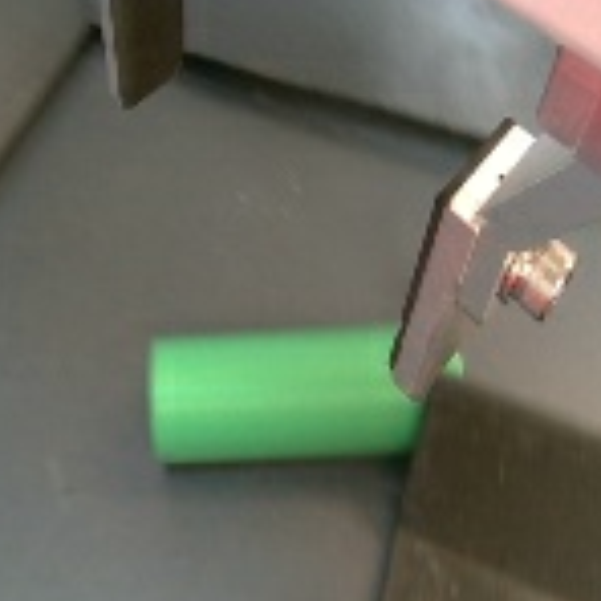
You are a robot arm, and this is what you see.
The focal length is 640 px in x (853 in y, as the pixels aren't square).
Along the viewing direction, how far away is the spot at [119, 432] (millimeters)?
225
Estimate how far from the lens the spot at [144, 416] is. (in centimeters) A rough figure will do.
23
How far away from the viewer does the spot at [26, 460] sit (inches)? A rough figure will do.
9
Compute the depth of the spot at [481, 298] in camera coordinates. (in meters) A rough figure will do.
0.12
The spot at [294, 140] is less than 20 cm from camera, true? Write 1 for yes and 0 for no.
0
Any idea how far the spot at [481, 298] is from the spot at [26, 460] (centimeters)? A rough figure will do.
17
